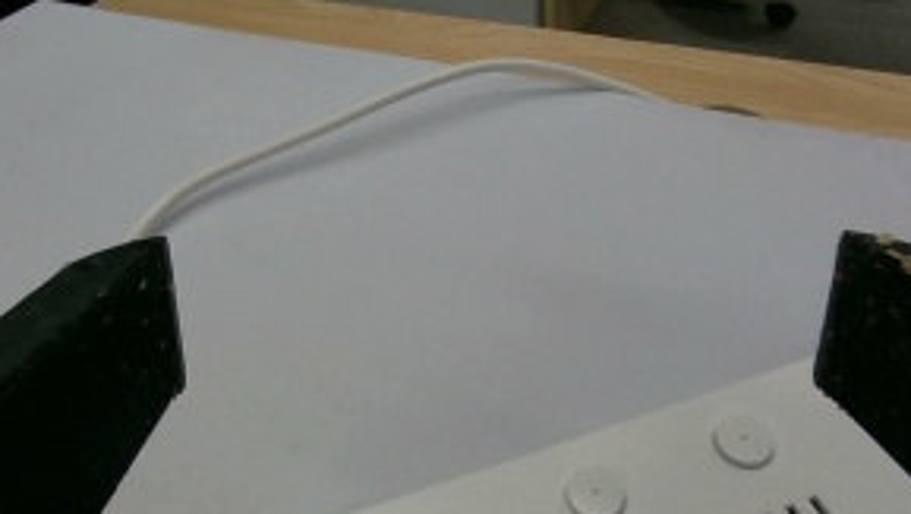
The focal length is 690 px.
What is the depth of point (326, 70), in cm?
42.8
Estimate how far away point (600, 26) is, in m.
1.617
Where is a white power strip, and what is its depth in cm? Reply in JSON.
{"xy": [732, 493], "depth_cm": 16.9}
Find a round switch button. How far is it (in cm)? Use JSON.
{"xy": [597, 493], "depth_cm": 17.3}
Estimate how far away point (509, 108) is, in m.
0.365
